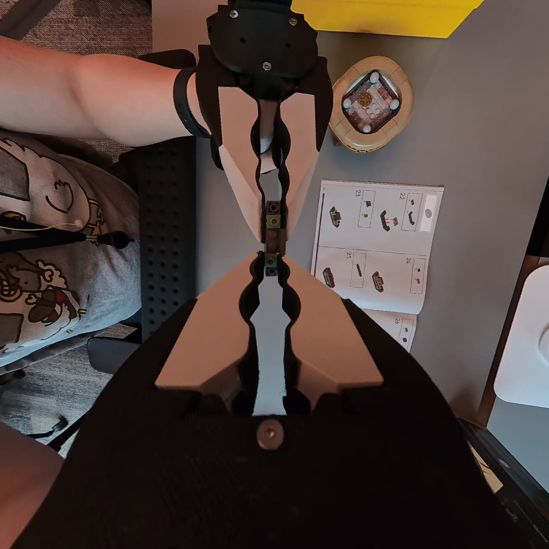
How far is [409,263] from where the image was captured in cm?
35.5

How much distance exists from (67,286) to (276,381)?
37.5 cm

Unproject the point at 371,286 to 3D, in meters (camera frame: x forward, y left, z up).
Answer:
(0.363, -0.153, -0.019)

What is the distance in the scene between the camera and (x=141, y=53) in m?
1.026

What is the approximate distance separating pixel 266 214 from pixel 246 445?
0.122m

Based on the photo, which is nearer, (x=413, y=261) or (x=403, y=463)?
(x=403, y=463)

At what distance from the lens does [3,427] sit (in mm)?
235

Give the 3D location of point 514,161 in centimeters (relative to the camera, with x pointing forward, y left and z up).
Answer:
(31.8, -33.1, 15.5)

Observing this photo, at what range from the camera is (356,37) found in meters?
0.313

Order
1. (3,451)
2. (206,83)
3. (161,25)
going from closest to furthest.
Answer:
(206,83)
(3,451)
(161,25)

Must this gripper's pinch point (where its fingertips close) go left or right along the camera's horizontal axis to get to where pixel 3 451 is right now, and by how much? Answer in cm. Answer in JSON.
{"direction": "left", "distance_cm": 24.6}

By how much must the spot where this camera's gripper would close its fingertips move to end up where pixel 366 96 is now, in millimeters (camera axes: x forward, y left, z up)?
(132, -115, 207)

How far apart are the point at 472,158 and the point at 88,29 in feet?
5.327

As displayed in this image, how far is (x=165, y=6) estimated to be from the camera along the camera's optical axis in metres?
0.334

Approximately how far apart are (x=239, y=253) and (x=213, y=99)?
0.835 ft

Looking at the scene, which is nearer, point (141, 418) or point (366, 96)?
point (141, 418)

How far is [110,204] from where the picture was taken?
1.382 feet

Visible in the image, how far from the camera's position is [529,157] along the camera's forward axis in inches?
12.38

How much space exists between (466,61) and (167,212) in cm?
46.5

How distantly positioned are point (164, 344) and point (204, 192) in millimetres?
349

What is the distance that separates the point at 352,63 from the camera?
31.9 cm

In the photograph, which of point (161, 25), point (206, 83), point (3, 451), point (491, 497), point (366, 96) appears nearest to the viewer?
point (491, 497)

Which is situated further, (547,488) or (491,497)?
(547,488)

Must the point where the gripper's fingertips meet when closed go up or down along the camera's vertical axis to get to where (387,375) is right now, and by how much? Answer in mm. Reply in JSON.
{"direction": "down", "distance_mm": 42}

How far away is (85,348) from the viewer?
1319 millimetres

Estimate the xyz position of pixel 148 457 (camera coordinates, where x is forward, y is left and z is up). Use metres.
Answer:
(0.047, 0.026, -0.037)

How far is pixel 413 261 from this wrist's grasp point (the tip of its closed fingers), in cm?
29.6
